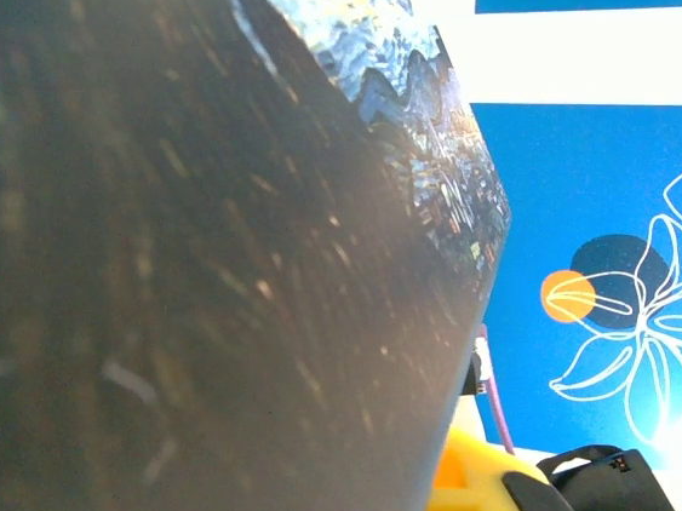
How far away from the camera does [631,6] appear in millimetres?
553

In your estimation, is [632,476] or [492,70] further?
[492,70]

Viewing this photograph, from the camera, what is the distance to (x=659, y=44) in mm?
547

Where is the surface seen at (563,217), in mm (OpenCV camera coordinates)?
(267, -46, 571)

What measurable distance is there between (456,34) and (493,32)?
4.6 centimetres

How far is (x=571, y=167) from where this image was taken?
56.9cm

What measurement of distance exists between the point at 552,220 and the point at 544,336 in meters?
0.139

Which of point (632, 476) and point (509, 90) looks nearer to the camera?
point (632, 476)

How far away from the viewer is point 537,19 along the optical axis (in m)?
0.577

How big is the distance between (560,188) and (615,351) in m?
0.202

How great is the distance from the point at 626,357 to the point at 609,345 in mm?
22

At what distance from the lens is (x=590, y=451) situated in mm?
253

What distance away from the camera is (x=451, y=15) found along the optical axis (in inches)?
23.57

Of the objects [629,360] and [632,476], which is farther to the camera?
[629,360]

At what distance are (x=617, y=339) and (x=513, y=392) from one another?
0.135 metres

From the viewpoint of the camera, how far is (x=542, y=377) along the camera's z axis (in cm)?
57.7

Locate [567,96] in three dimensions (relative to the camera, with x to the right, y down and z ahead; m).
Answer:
(0.273, -0.192, 0.570)

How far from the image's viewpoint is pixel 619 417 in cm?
55.8

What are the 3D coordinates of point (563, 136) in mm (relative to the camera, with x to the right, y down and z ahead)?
(268, -144, 571)

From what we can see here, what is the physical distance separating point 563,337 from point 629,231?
14.4 centimetres

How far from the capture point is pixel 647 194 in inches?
21.67
